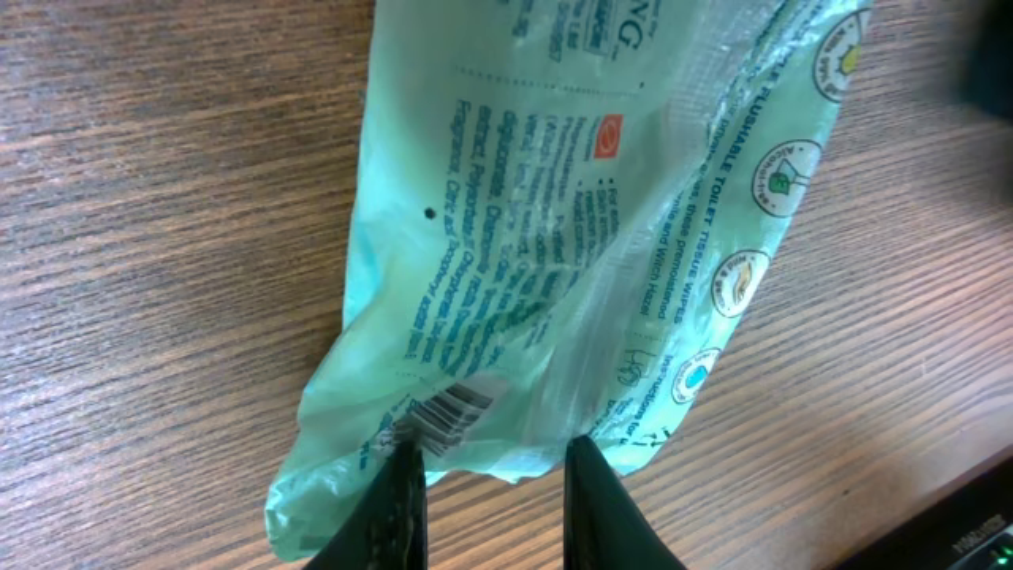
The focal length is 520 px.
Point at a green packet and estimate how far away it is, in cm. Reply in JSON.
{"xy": [595, 132], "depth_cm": 6.9}
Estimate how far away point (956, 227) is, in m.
0.167
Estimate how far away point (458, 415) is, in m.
0.084
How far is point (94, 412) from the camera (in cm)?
8.0
